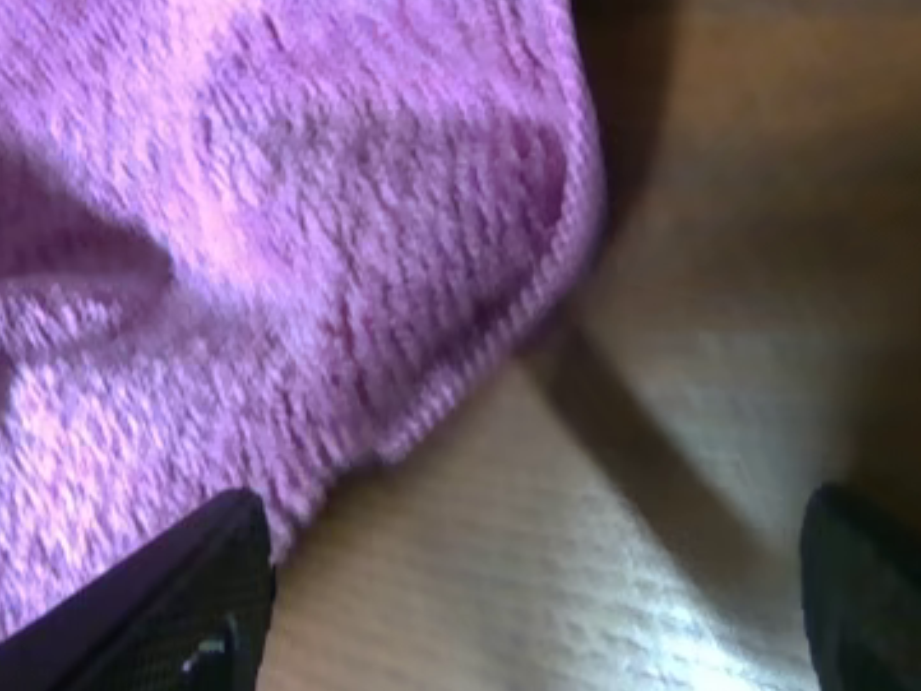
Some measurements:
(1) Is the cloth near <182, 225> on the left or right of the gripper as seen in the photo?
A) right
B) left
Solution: B
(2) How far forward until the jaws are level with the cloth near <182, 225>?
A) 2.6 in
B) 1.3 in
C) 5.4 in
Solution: A
